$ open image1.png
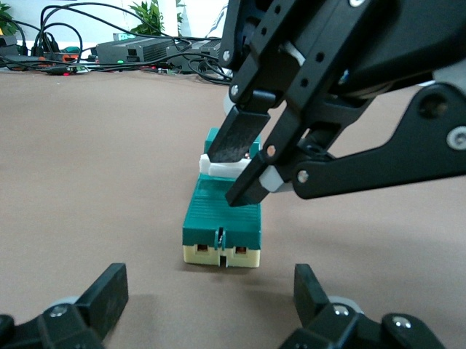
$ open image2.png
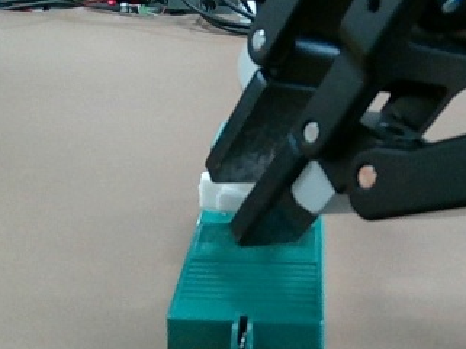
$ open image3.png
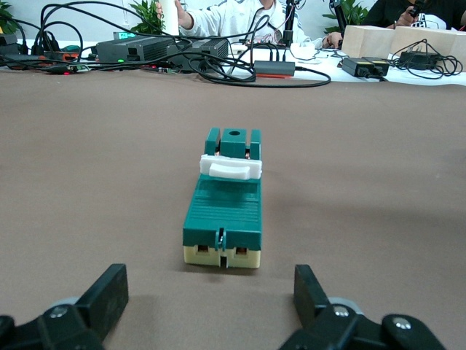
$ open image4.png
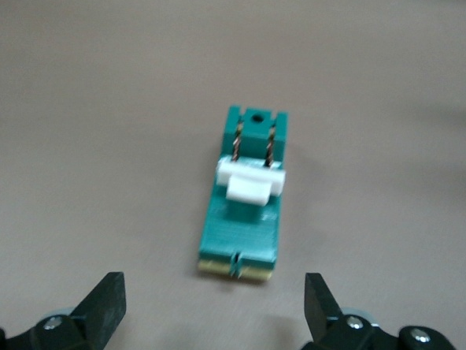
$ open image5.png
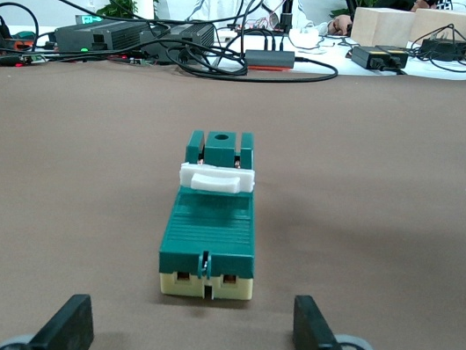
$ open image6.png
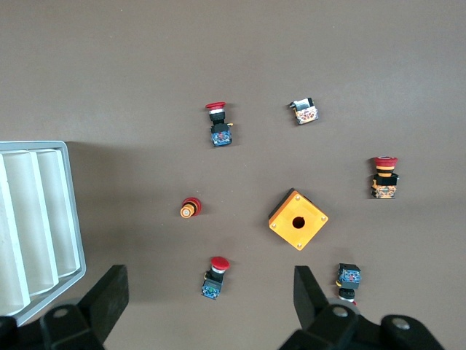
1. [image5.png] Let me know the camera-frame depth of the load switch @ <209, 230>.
16.4 cm
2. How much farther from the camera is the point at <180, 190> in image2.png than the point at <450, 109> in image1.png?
20.6 cm
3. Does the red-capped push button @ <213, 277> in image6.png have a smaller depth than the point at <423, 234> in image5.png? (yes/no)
No
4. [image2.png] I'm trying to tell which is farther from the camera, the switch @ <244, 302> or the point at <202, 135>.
The point at <202, 135>
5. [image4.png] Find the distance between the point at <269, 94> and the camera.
29.5 cm
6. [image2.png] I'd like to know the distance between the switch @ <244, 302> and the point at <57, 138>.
22.2 cm
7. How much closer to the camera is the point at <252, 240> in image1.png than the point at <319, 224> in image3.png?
4.6 cm
